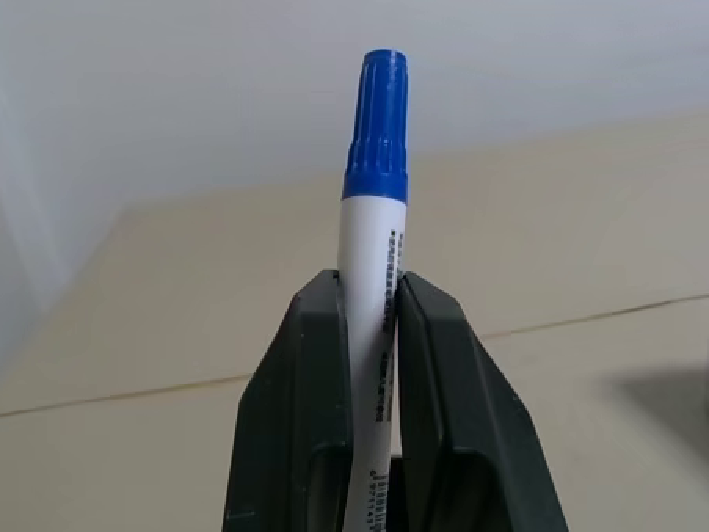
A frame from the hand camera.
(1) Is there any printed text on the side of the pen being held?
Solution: Yes, there is.
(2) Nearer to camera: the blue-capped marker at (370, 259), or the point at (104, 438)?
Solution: the blue-capped marker at (370, 259)
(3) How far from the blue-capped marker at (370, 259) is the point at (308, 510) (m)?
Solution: 0.060 meters
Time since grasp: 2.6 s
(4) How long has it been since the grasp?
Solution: It has been 2.6 seconds since the grasp.
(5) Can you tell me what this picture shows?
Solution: A dark two-fingered gripper holds a white marker with a blue cap upright above a beige surface with a pale wall behind it.
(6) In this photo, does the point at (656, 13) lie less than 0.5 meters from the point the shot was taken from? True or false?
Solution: false
